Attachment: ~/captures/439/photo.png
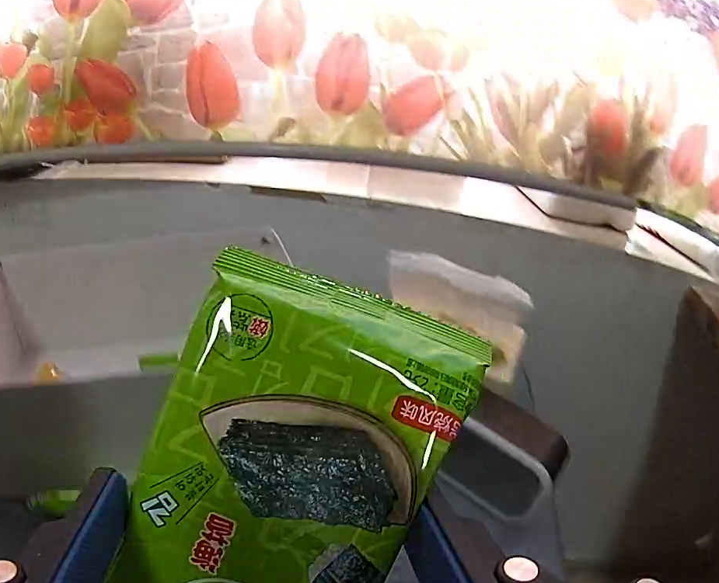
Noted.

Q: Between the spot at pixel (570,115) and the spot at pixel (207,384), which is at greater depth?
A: the spot at pixel (570,115)
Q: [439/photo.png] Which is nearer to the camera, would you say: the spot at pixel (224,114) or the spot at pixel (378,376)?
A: the spot at pixel (378,376)
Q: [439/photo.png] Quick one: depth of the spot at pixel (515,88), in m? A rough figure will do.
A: about 0.49 m
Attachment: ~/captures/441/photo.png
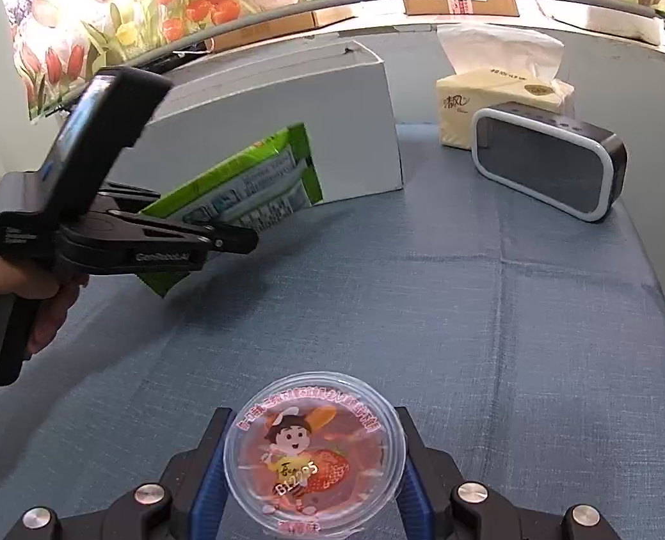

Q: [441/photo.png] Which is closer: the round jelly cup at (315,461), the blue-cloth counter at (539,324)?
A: the round jelly cup
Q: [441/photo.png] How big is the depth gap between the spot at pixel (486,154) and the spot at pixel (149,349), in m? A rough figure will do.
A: about 0.08 m
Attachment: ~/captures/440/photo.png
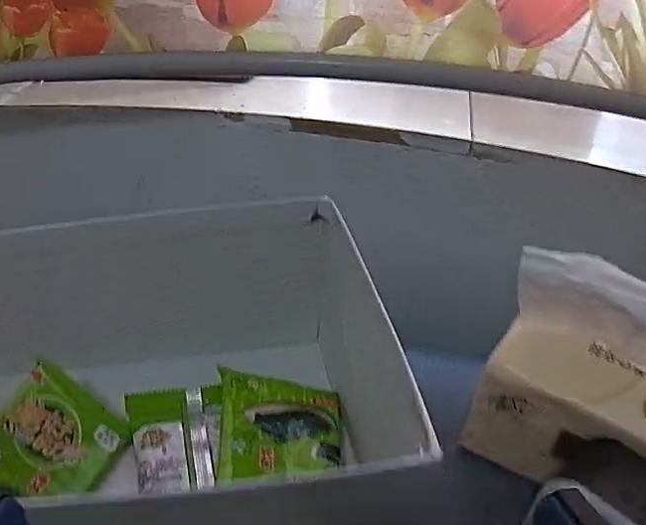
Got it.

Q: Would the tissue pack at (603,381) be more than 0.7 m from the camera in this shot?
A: no
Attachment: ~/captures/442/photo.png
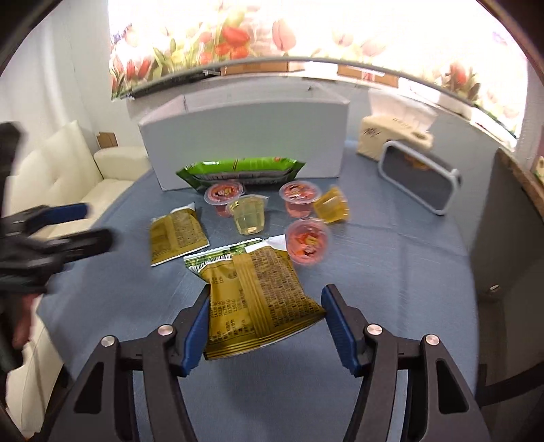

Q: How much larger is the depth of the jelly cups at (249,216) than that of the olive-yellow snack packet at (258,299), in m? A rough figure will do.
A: about 0.12 m
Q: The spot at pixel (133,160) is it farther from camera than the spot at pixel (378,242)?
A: yes
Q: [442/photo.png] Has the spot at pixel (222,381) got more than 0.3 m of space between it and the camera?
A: no
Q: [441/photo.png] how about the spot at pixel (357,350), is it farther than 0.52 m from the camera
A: no
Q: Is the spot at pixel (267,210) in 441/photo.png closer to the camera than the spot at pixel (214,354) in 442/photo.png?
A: no
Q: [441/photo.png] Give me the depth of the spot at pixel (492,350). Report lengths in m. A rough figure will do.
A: about 0.20 m
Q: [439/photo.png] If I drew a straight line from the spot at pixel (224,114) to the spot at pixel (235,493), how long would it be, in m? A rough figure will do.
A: about 0.49 m
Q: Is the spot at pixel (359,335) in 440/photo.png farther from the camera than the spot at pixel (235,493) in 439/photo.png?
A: yes
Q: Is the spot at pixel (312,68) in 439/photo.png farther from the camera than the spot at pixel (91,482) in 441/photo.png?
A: yes
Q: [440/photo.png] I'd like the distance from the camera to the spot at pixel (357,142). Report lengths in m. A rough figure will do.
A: about 0.47 m
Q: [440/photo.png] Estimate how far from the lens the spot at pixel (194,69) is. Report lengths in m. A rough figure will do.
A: about 0.43 m
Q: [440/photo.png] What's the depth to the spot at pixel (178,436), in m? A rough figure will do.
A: about 0.34 m
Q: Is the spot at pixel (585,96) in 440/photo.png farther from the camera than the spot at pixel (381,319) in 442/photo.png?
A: yes
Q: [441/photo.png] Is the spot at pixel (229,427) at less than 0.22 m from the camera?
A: yes
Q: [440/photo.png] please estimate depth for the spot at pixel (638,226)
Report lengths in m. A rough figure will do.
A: about 0.45 m
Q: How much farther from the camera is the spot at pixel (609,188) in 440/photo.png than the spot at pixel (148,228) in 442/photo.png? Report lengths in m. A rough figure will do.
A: 0.19 m
